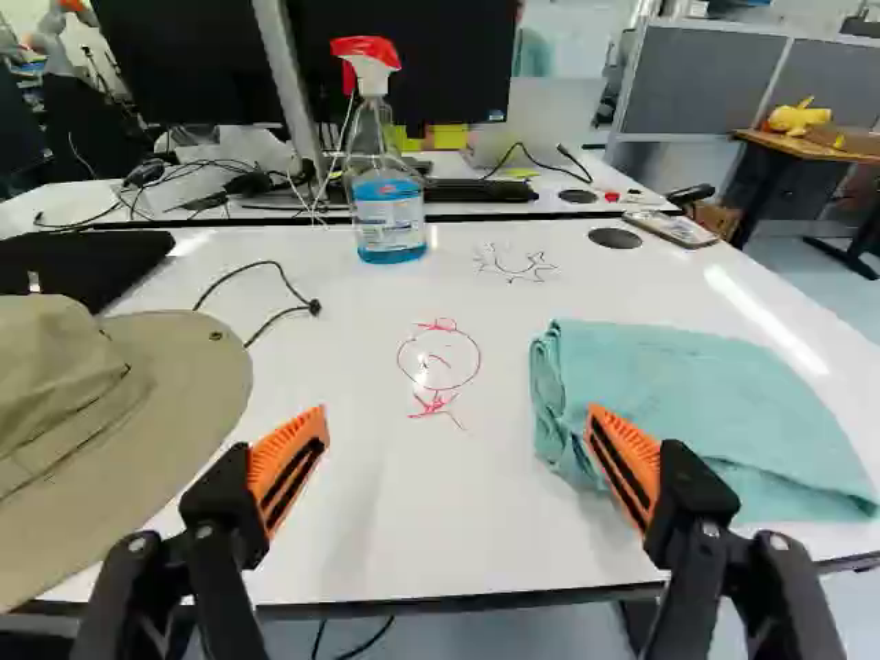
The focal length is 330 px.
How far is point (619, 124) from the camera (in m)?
1.847
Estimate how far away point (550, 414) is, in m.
0.277
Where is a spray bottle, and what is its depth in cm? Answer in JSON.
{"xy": [387, 195], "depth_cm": 45.1}
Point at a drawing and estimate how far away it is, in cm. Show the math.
Pixel: (442, 358)
Endpoints: (397, 361), (472, 377)
Span in pixels = √((472 - 397)² + (377 - 361)²) = 77 px
Actual span ≈ 8.1 cm
Distance from the camera = focal length · actual span / span in pixels = 330 · 8.1 / 77 = 34.7 cm
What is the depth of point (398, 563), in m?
0.202
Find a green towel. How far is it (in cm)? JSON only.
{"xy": [722, 395], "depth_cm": 28.6}
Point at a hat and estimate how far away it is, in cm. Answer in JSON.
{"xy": [117, 406], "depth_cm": 25.8}
